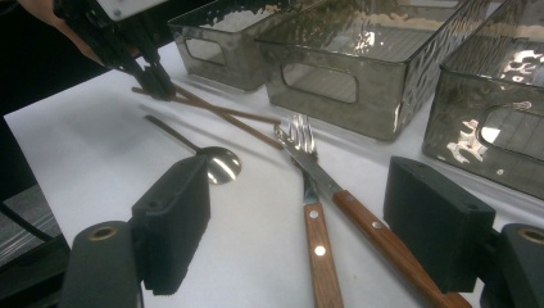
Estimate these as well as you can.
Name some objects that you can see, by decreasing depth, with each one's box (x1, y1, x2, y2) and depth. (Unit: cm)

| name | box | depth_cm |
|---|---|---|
| gray transparent plastic bin | [168, 0, 302, 91] | 33.7 |
| brown chopstick | [132, 85, 282, 150] | 27.5 |
| metal spoon | [145, 116, 241, 185] | 26.2 |
| gray transparent plastic bin | [423, 0, 544, 199] | 21.4 |
| gray transparent plastic bin | [257, 0, 489, 141] | 21.3 |
| knife with wooden handle | [275, 126, 471, 308] | 16.9 |
| fork with wooden handle | [289, 114, 344, 308] | 15.7 |

